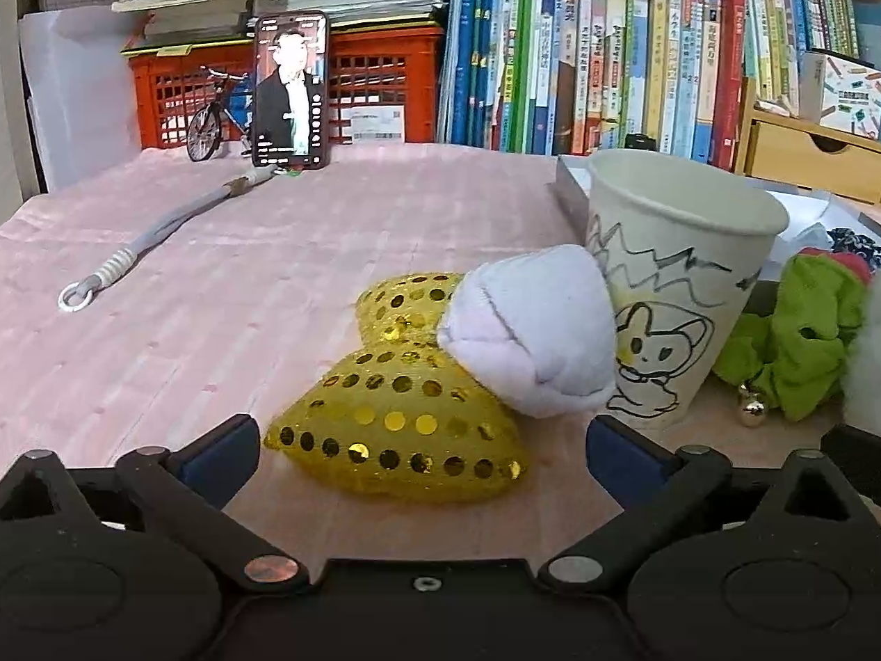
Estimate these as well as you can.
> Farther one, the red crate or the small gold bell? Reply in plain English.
The red crate sits farther back.
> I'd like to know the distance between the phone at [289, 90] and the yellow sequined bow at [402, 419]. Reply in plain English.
roughly 425 mm
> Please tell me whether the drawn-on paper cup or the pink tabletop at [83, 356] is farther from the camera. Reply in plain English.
The farther one is the pink tabletop.
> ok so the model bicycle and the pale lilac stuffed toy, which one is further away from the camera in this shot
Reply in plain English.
The model bicycle, by depth.
